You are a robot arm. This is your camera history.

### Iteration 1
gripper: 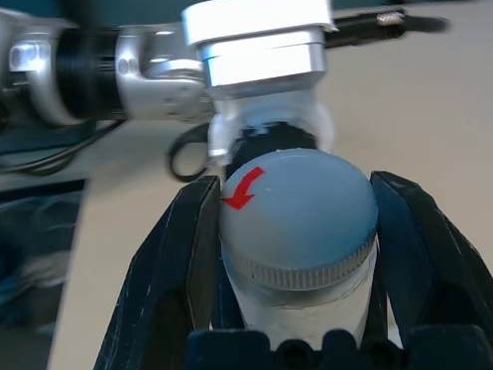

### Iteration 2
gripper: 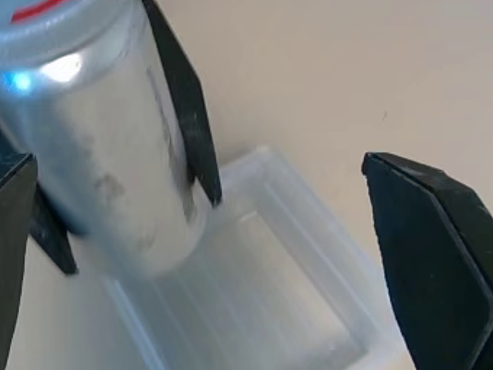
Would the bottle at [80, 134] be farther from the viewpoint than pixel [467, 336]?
yes
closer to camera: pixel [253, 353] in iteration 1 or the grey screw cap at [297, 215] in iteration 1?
pixel [253, 353] in iteration 1
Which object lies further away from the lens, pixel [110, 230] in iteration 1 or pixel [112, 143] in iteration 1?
pixel [112, 143] in iteration 1
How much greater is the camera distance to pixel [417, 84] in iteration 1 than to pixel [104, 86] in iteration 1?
about 10.5 in
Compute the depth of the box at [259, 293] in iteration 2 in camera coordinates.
about 11.2 in
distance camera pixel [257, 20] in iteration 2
about 15.2 in
